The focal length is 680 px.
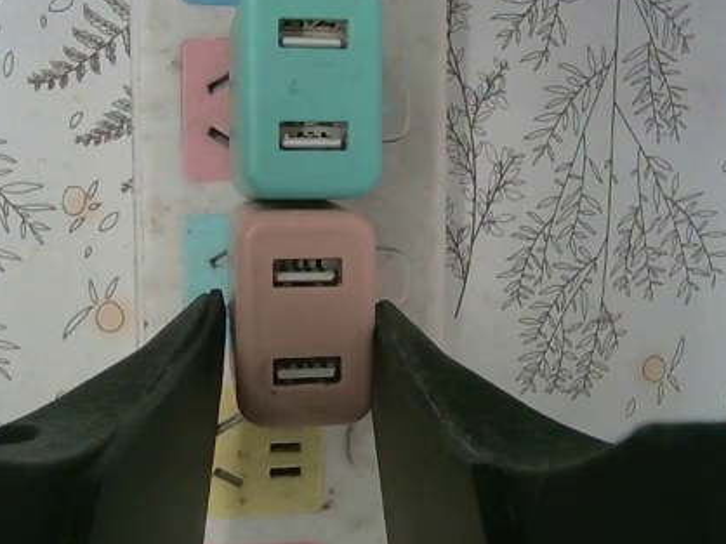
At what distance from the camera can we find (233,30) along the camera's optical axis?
0.441 ft

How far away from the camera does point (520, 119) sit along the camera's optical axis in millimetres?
209

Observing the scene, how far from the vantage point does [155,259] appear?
0.527 ft

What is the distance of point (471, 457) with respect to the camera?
2.57 inches

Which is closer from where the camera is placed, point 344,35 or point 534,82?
point 344,35

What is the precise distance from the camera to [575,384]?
0.224 meters

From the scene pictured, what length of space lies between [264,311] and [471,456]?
6.5 centimetres

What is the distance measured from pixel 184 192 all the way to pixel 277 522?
86 millimetres

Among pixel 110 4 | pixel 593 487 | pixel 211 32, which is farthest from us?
pixel 110 4

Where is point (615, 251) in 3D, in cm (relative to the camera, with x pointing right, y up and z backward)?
(7.9, 0.7, -22.1)

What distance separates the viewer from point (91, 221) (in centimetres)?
18.4

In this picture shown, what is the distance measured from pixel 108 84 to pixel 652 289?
17.7cm

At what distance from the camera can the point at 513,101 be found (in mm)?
207

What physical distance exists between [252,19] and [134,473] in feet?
0.255

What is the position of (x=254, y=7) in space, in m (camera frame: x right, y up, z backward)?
(-0.019, 0.046, -0.115)

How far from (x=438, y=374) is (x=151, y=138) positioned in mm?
95

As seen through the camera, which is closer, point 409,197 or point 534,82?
point 409,197

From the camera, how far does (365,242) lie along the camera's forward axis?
0.123 metres

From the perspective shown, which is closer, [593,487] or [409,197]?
[593,487]

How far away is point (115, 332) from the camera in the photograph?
0.623 feet

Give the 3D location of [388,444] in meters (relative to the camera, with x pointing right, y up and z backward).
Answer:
(0.004, -0.028, -0.114)

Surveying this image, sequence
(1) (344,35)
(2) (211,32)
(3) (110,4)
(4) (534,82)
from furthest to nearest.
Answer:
1. (4) (534,82)
2. (3) (110,4)
3. (2) (211,32)
4. (1) (344,35)

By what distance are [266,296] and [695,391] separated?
171mm
